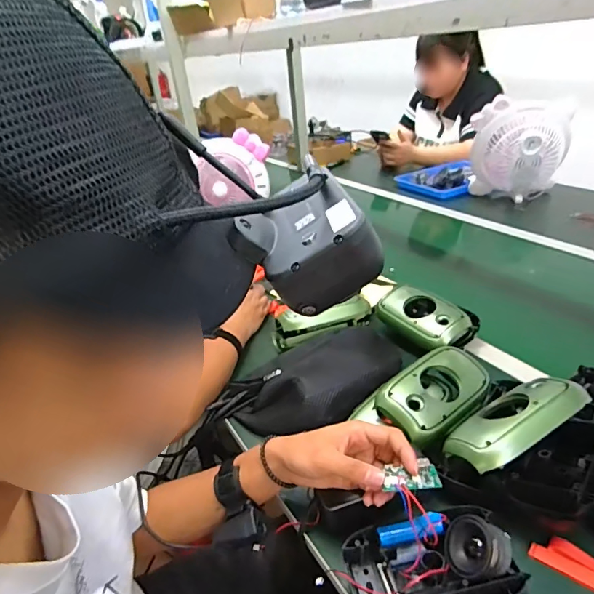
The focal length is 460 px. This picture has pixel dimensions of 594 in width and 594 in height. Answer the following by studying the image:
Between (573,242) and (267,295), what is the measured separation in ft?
2.56

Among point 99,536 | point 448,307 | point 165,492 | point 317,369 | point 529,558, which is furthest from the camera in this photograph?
point 448,307

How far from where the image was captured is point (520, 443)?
47.4cm

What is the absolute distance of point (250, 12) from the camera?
122.3cm

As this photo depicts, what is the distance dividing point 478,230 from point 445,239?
0.49 metres

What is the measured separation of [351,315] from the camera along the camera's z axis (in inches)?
31.15

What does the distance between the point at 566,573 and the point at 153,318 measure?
474 millimetres

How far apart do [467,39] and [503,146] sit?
1.883ft

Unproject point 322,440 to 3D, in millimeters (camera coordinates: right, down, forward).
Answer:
(27, 152, 468)

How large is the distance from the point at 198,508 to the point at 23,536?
0.731ft

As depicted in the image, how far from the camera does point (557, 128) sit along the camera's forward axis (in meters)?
1.24

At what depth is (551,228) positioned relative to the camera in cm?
121.1

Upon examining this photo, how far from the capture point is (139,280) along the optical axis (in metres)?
0.18

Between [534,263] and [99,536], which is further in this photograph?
[534,263]

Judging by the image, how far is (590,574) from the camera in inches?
16.55

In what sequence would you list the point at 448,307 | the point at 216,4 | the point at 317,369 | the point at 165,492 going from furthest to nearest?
1. the point at 216,4
2. the point at 448,307
3. the point at 317,369
4. the point at 165,492

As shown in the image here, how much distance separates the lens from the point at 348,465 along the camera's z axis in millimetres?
431

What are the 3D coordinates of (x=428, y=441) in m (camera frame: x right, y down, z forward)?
(0.156, 0.173, 0.532)

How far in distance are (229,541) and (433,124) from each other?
1815mm

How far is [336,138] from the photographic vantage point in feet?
6.85

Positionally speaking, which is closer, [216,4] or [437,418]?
[437,418]

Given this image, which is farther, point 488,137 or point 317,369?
point 488,137

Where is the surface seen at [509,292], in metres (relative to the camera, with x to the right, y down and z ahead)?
(0.704, -0.007, 1.548)
